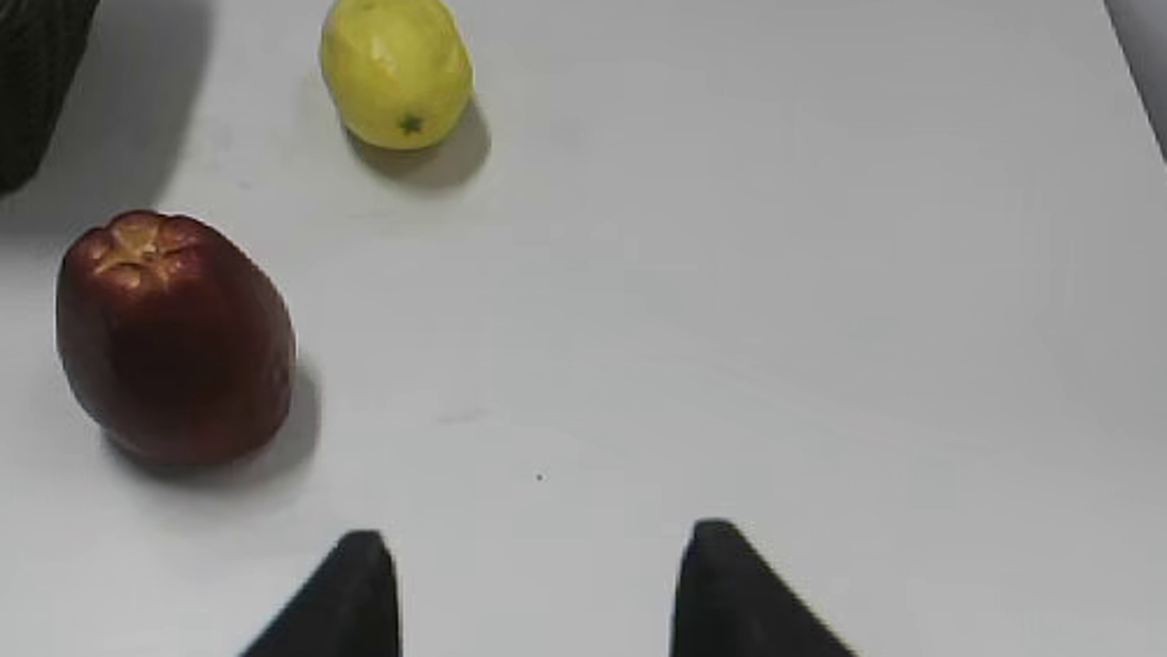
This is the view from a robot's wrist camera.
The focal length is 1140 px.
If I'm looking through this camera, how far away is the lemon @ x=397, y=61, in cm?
The camera sees the lemon @ x=397, y=61 at a depth of 48.1 cm.
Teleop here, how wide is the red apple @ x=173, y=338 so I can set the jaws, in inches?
A grasp on the red apple @ x=173, y=338 requires a jaw opening of about 2.9 in.
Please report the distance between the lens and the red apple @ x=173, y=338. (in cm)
The camera is separated from the red apple @ x=173, y=338 by 36.7 cm.
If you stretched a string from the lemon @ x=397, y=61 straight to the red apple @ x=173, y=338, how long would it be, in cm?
The estimated distance from the red apple @ x=173, y=338 to the lemon @ x=397, y=61 is 17.6 cm.
